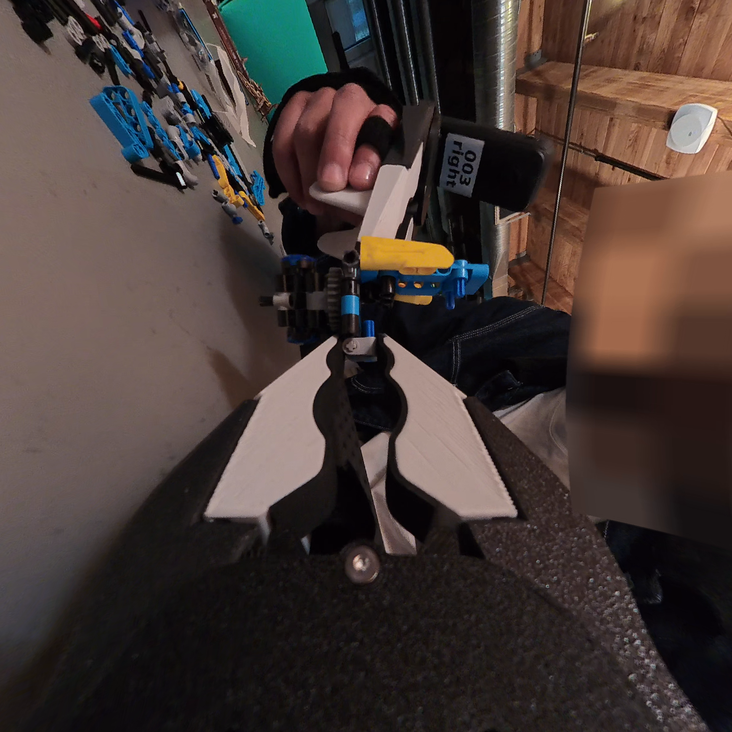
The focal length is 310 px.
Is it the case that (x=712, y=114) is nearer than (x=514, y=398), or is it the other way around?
(x=514, y=398)

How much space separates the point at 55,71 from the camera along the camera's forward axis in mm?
154

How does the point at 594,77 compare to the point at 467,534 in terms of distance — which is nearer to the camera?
the point at 467,534

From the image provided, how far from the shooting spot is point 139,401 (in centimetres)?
12.4

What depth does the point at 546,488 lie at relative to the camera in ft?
0.23

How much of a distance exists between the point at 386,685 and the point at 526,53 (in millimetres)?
4873

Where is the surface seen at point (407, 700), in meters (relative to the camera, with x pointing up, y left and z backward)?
(-0.042, -0.005, -0.038)

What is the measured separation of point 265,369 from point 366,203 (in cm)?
14.8

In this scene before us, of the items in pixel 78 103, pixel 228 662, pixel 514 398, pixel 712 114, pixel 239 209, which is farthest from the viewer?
pixel 712 114

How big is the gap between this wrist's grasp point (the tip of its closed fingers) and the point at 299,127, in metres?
0.15

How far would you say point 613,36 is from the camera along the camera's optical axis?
2.52m

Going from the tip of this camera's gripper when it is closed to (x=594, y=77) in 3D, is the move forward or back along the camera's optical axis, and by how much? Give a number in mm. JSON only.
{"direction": "forward", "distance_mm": 2483}

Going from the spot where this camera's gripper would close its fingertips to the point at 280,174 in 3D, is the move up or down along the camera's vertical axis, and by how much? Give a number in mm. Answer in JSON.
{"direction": "up", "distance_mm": 122}

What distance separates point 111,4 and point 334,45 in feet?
20.17

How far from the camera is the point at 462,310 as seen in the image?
473mm

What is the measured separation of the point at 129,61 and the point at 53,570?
32.9cm

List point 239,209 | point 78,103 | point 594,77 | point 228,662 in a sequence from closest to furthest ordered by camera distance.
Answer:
point 228,662 → point 78,103 → point 239,209 → point 594,77

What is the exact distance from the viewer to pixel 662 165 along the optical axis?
253.3cm

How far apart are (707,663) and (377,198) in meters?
0.40

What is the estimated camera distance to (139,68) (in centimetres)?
23.7

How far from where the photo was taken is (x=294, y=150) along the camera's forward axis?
207mm

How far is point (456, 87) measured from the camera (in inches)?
158.61

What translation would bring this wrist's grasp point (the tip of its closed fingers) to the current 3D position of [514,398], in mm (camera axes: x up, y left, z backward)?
(-57, -194, -247)

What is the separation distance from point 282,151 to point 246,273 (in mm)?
120

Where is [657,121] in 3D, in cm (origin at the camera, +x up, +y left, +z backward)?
(171.0, -204.0, -214.7)

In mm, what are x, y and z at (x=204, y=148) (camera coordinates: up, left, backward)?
(215, 159, -303)
